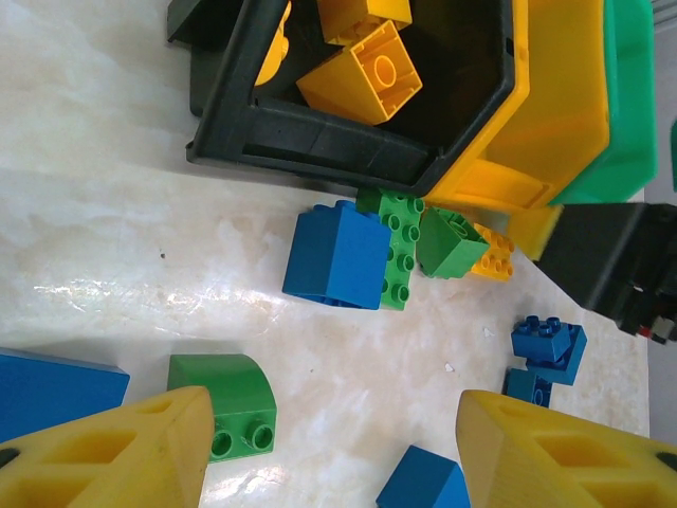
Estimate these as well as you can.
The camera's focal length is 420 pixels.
> Please report the distance between the lens and the blue plastic brick near (339, 254).
Its depth is about 6.8 inches.
> distance from camera to the spot at (428, 155)?
About 7.5 inches.
> Assess if the spot at (242, 26) is at a larger distance from the camera than the spot at (316, 193).
no
> Work out which of the spot at (39, 280) and the spot at (485, 262) is closer to the camera.
The spot at (39, 280) is closer to the camera.
> For this image, determine the depth of the spot at (496, 195).
Estimated at 9.5 inches.
> How far does the spot at (351, 489) lie from the point of view of this shot?
The camera is 8.4 inches from the spot at (351, 489).
> Between the blue plastic brick near (339, 254) and the spot at (351, 489), how far is it?
5.1 inches or so.
